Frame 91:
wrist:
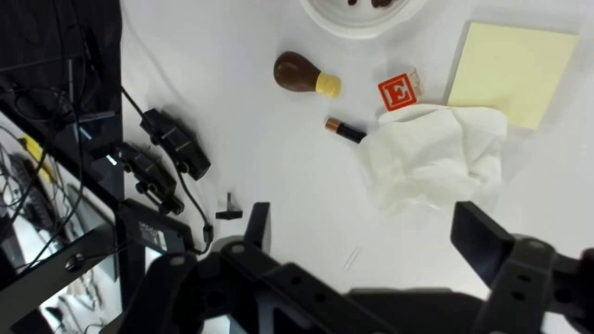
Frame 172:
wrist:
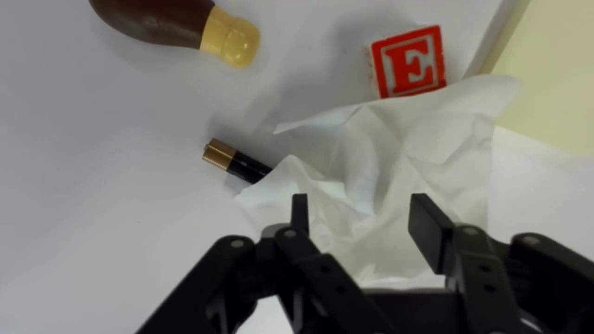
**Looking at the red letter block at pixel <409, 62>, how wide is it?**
A gripper closing on the red letter block at pixel <409, 62> needs an opening of about 30 millimeters.

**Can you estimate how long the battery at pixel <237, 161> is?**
The estimate for the length of the battery at pixel <237, 161> is 37 millimeters.

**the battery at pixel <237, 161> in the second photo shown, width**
The breadth of the battery at pixel <237, 161> in the second photo shown is about 14 millimeters.

